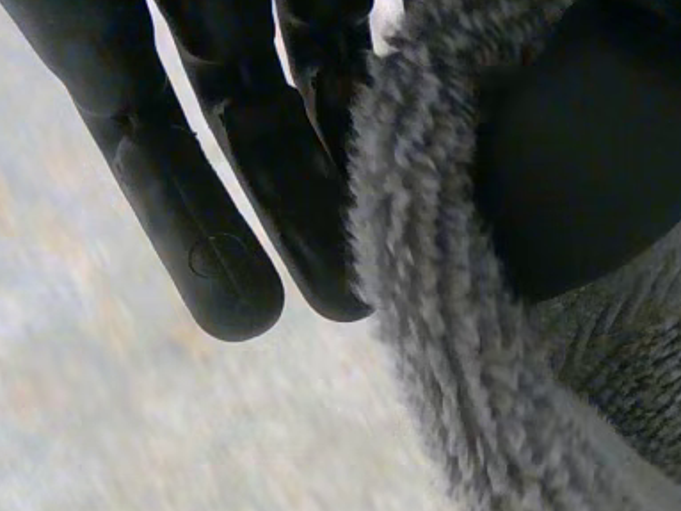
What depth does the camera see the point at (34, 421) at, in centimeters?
Roughly 61.5 centimeters.
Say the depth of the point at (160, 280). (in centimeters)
Roughly 64.0 centimeters from the viewpoint.
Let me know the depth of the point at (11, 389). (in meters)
About 0.618 meters from the camera.
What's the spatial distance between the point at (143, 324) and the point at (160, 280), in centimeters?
Estimated: 4.2 centimeters.
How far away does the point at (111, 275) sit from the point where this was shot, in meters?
Estimated at 0.637 meters.
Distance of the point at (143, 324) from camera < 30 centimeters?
no
